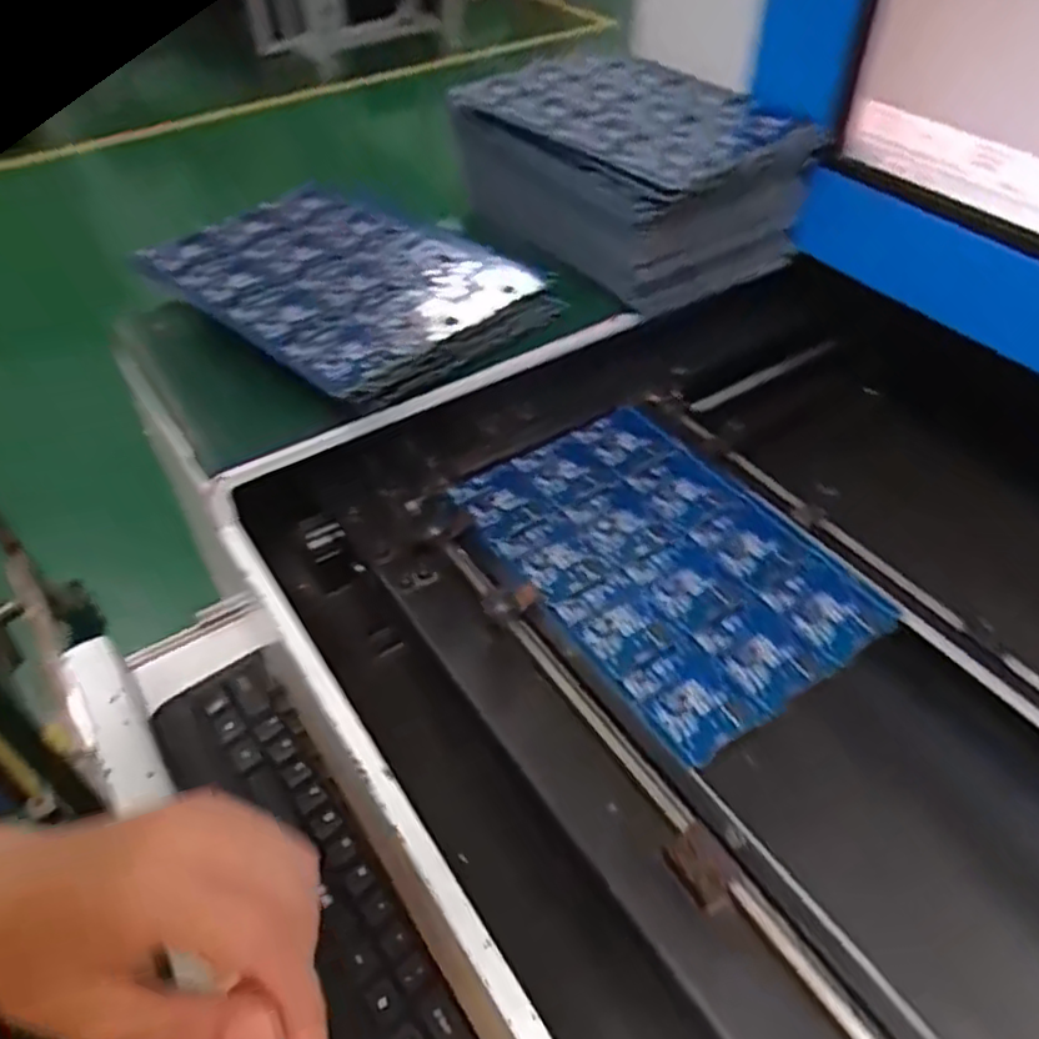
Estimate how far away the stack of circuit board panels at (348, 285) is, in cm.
46.0
